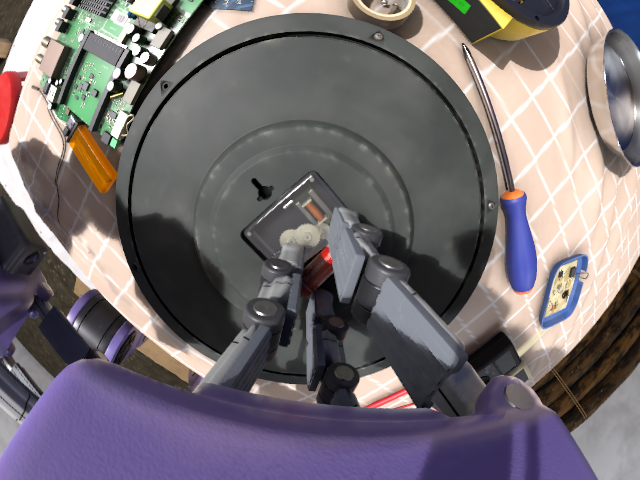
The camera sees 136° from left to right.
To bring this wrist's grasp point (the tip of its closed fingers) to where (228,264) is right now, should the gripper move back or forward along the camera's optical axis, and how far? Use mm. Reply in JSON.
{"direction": "forward", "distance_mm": 20}

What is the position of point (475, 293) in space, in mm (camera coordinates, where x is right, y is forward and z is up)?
(147, 224, -51)

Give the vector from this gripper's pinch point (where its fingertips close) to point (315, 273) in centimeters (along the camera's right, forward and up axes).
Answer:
(0.2, 1.4, 0.0)

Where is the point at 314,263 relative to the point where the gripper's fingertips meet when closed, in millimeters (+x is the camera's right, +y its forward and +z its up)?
(2, 17, 6)

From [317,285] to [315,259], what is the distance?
0.016 meters

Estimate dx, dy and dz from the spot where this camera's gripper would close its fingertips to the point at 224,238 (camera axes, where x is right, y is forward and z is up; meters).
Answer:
(-0.054, 0.014, 0.021)

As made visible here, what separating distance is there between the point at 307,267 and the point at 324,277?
1.2cm

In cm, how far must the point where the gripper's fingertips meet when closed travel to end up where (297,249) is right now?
1.7

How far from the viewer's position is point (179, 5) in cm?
12.4

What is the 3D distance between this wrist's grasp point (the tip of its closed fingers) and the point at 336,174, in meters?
0.058

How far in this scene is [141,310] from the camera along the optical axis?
0.736 ft

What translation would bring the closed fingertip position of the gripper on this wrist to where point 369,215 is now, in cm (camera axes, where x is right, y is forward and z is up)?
(3.4, 1.0, 3.5)

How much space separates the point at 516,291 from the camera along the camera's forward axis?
202 millimetres

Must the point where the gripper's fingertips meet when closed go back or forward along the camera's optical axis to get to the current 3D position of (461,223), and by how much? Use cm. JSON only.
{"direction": "forward", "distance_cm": 2.3}

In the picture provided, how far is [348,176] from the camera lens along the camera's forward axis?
0.148 m

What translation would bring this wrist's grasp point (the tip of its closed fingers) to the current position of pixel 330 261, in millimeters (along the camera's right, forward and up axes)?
(11, 16, 7)

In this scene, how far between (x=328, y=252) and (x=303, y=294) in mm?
29

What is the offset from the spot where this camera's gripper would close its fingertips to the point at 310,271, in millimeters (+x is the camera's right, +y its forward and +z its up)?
(-1, 15, 1)

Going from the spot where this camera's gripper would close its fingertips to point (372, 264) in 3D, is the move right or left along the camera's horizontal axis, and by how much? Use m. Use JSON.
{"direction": "right", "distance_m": 0.022}

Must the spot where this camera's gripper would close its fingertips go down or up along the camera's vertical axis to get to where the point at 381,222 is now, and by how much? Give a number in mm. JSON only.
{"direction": "up", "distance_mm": 31}
